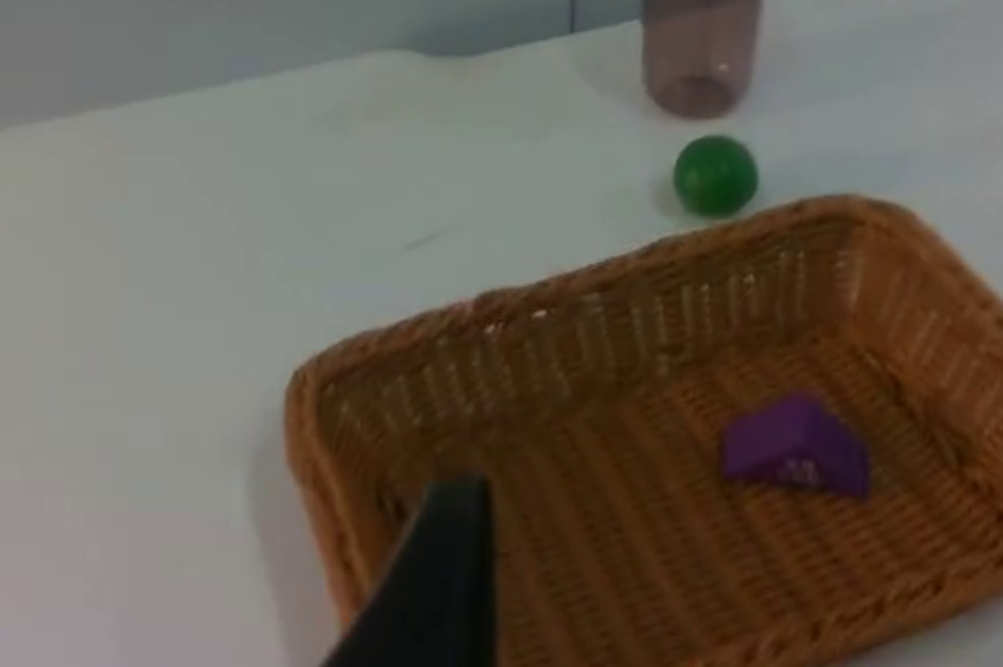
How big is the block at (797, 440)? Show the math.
Physical span ≈ 6.0 cm
Opposite edges: (726, 431), (869, 450)
Span in the image = √((869 - 726)² + (450 - 431)²) = 144 px
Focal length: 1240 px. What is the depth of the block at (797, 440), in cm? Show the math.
Depth = focal length · physical span / span in the image = 1240 · 6.0 / 144 = 51.7 cm
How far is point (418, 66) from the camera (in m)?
0.821
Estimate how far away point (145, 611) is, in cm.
51.5
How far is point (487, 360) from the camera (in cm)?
55.6
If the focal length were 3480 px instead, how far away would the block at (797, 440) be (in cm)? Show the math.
Depth = focal length · physical span / span in the image = 3480 · 6.0 / 144 = 145.0 cm
